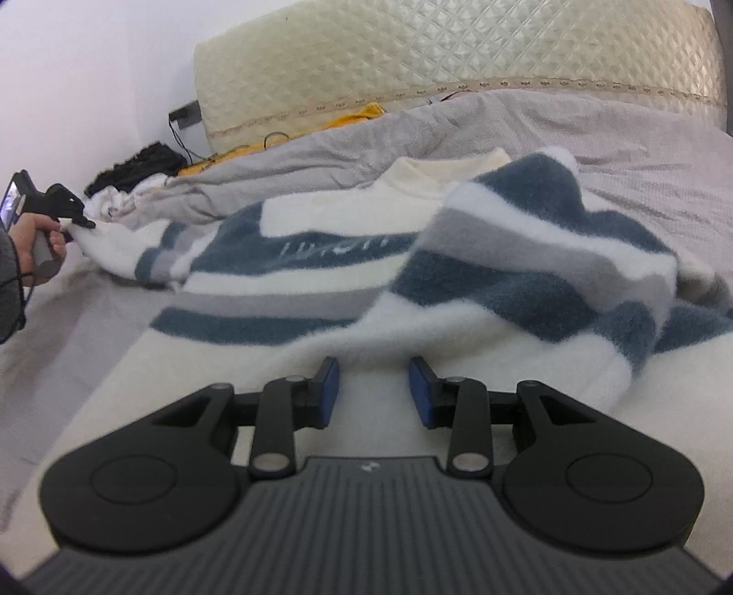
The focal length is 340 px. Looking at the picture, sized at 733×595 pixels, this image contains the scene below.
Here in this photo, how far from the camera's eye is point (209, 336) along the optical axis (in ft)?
0.796

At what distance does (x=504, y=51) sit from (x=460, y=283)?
2.761ft

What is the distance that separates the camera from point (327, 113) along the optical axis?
86.9 cm

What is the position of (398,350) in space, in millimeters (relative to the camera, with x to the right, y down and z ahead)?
(11, 31, 161)

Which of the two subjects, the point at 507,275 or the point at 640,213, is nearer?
the point at 507,275

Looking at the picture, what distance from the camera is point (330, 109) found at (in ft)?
2.828

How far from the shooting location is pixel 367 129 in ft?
1.975

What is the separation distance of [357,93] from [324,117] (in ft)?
0.389

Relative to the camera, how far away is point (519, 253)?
0.194 meters

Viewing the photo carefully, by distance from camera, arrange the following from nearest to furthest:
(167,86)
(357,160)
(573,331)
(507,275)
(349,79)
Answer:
(573,331), (507,275), (357,160), (349,79), (167,86)

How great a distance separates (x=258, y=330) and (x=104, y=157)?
51.21 inches

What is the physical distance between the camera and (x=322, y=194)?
474 millimetres

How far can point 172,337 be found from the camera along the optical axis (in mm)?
253

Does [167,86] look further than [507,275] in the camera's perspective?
Yes

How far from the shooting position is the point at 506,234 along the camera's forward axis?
0.204m

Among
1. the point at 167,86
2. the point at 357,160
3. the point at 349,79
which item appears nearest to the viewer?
the point at 357,160

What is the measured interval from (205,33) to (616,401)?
54.36 inches

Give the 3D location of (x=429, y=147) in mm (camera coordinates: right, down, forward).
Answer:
(97, -247, 573)

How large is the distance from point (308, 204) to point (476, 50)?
0.675 metres

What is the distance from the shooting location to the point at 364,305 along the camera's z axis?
0.763 feet

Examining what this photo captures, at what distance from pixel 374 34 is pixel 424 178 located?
610 mm

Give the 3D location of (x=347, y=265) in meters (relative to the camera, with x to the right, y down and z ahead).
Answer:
(-0.023, -0.017, 0.283)

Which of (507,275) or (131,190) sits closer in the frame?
(507,275)
